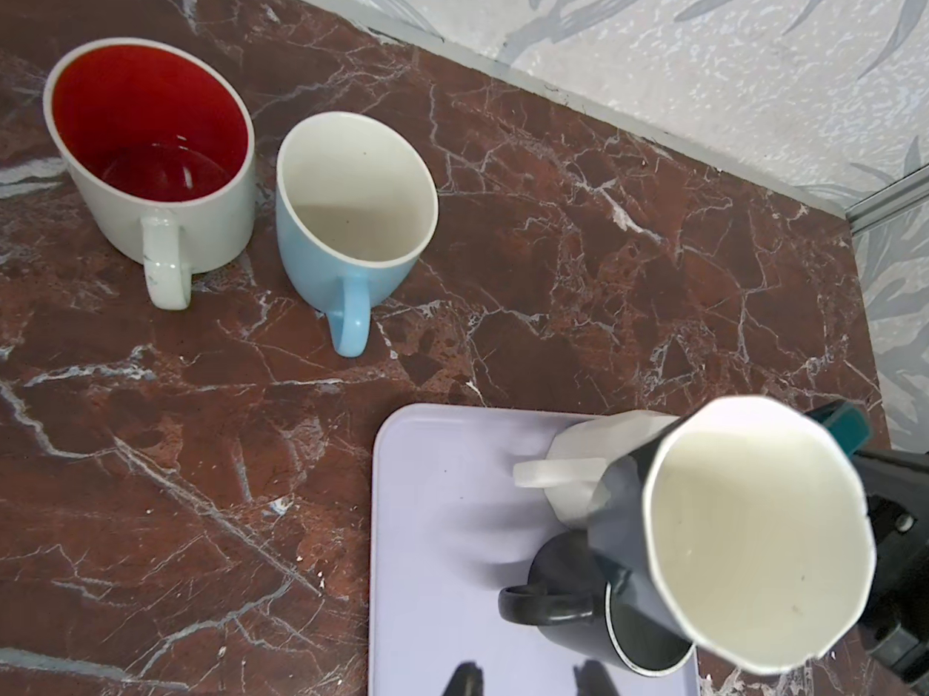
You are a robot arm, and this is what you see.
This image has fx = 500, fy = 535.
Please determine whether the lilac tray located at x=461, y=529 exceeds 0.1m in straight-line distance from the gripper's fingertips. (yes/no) Yes
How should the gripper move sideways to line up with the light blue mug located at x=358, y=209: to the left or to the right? left
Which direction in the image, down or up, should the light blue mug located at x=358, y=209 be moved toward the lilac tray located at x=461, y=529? down
